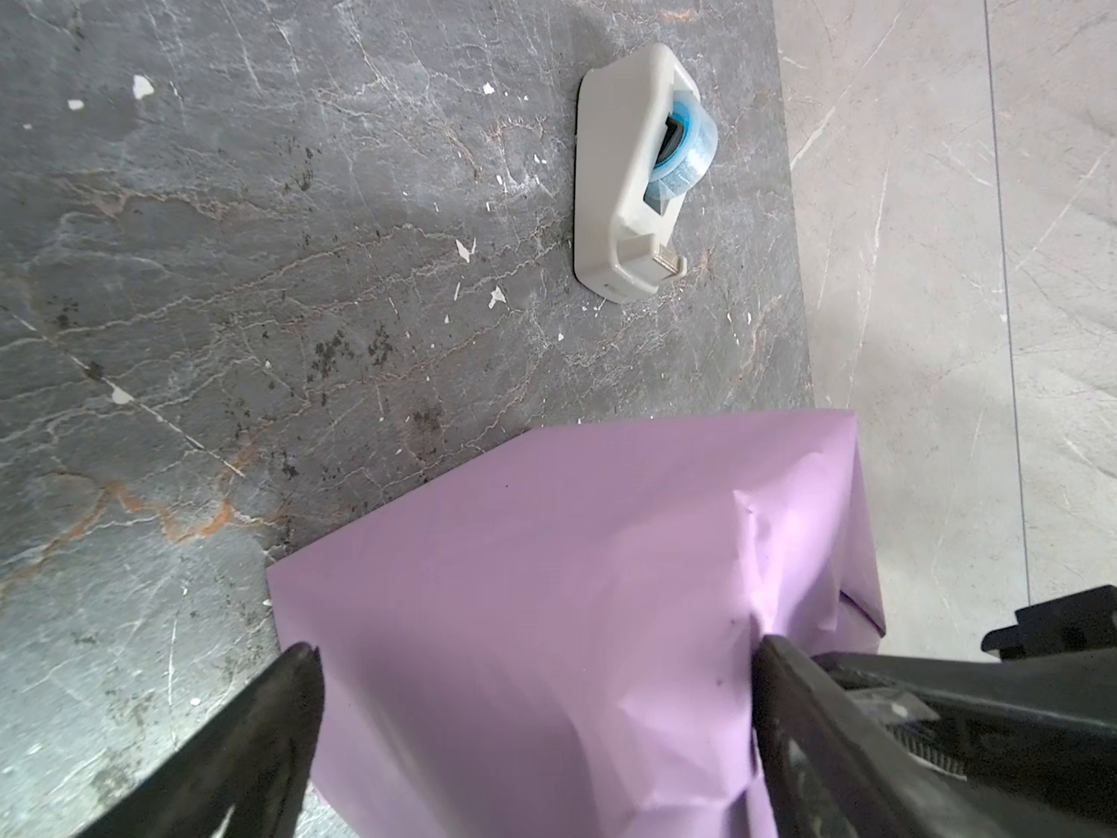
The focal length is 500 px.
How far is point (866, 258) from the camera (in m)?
0.593
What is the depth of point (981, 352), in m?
0.540
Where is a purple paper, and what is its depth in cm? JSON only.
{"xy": [535, 618], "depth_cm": 8.4}
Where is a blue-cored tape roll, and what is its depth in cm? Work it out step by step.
Position in the image: (689, 145)
Opposite edges: (662, 142), (714, 157)
Apparent size = sqrt((714 - 662)**2 + (157 - 142)**2) = 54 px
Actual size ~ 2.7 cm
Distance = focal length * actual size / apparent size = 500 * 2.7 / 54 = 25.0 cm
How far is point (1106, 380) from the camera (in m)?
0.483
